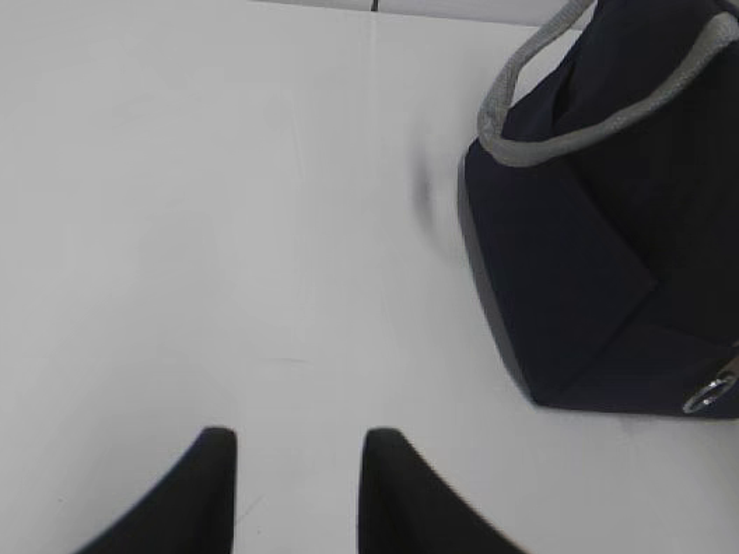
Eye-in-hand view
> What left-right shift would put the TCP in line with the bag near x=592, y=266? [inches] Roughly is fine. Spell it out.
six inches right
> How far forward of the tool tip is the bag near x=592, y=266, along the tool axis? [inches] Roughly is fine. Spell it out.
nine inches
